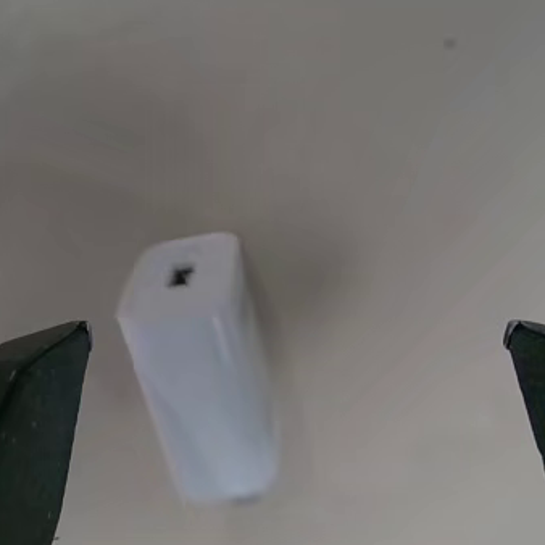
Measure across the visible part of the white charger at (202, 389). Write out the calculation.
Physical span ≈ 5.3 cm
Edges: (169, 240), (228, 500)
Span in the image = √((228 - 169)² + (500 - 240)²) = 267 px
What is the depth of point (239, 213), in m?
0.132
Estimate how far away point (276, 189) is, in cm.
13.0
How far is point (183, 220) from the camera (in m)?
0.133
